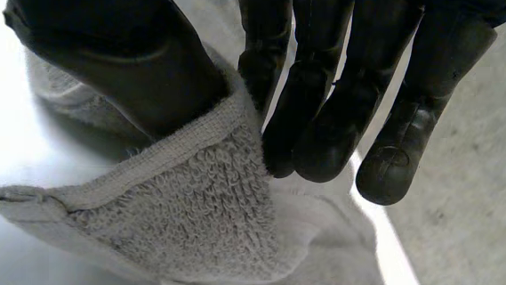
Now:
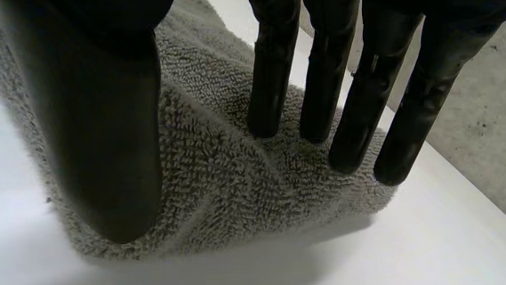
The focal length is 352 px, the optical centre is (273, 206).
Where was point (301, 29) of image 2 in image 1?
hidden
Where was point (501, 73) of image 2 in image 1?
[473, 174]
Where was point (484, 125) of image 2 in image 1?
[441, 215]
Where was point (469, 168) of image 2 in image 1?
[414, 251]
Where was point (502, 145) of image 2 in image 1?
[450, 242]
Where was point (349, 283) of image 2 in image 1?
out of view
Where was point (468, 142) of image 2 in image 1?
[421, 226]
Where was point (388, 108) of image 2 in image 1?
hidden
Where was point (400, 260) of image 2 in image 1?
out of view
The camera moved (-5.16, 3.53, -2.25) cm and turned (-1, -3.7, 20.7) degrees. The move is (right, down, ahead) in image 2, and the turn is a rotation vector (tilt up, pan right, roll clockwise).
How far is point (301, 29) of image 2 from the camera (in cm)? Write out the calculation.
In image 1: hidden, so can't triangulate
Estimated depth ~ 70.0 cm
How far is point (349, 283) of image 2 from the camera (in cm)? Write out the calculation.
In image 1: out of view, so can't triangulate
Estimated depth ~ 28.0 cm
